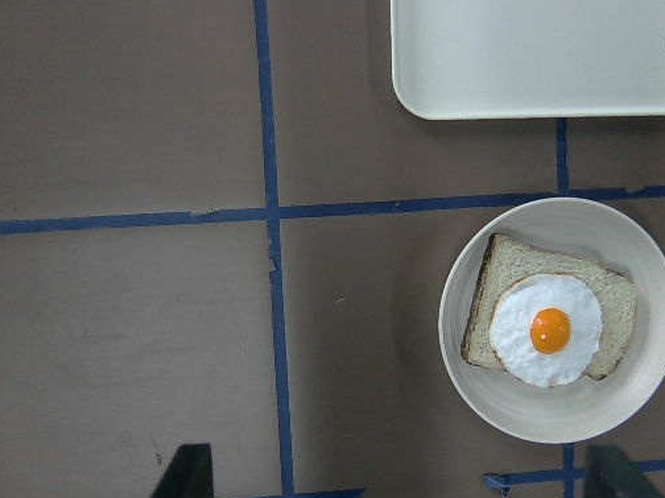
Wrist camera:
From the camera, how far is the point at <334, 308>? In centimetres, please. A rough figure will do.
Close to 50 centimetres.
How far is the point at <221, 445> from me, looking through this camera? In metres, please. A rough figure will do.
0.50 metres.
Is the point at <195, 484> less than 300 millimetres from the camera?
Yes.
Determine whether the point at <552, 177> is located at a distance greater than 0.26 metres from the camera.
Yes.
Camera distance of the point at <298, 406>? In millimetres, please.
Close to 502 millimetres.
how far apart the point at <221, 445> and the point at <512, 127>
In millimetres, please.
roughly 352 millimetres
